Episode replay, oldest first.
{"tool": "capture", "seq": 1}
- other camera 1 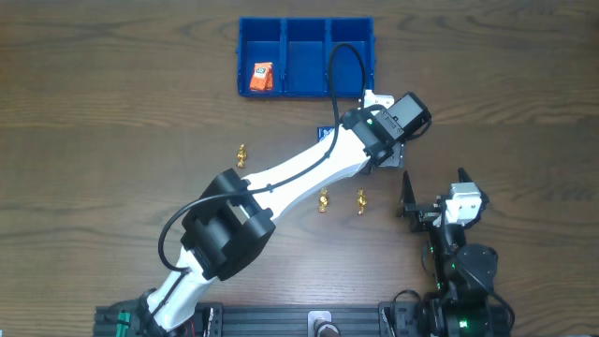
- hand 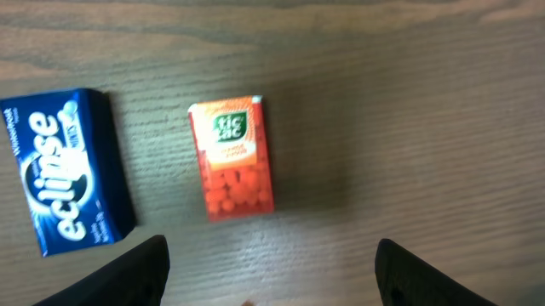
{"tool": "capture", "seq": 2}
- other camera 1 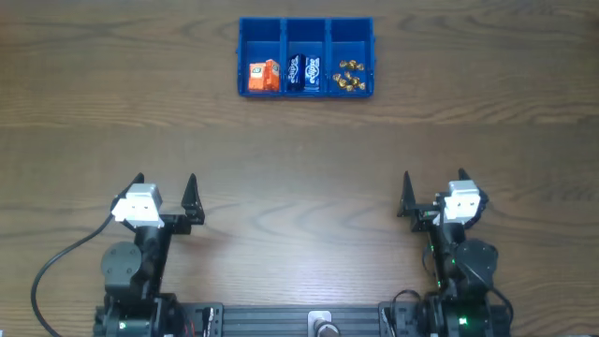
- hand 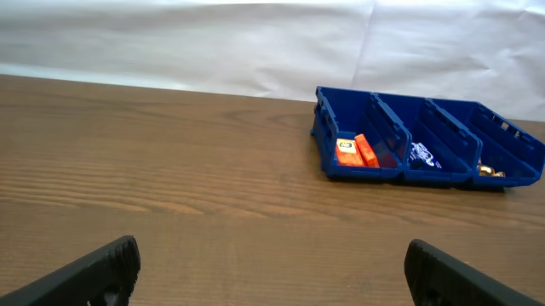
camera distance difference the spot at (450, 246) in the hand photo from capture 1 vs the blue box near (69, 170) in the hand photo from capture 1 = 0.062 metres.
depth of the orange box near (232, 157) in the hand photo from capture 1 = 0.142 metres.
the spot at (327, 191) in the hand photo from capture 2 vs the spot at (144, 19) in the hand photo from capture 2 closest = The spot at (327, 191) in the hand photo from capture 2.
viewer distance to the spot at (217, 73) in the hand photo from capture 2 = 0.599 metres.
